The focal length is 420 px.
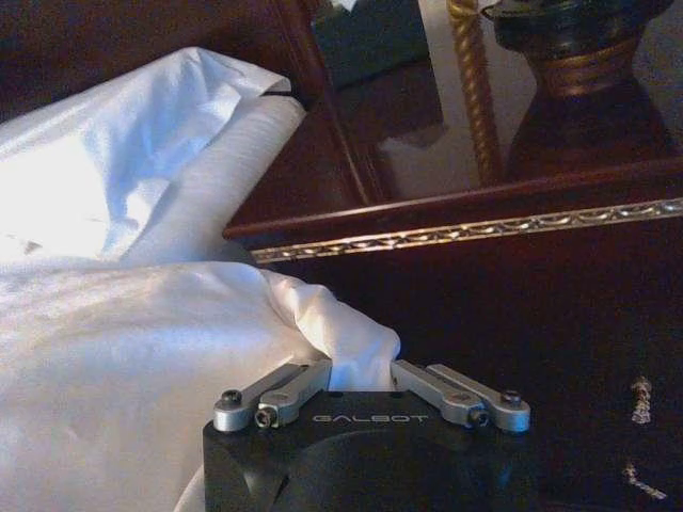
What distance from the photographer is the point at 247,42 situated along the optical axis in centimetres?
75.6

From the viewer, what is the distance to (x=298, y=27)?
28.19 inches

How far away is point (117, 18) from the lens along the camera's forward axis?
74.7 centimetres

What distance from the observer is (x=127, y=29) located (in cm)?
76.0

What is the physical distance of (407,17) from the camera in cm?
59.8
